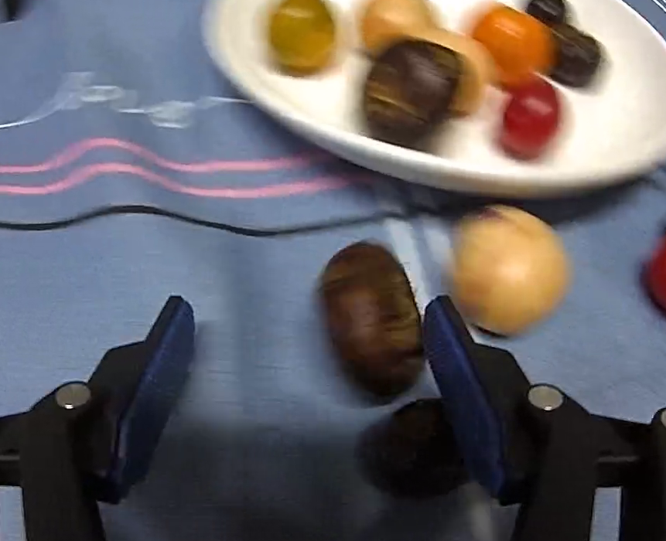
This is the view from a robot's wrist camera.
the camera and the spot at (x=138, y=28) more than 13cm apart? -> yes
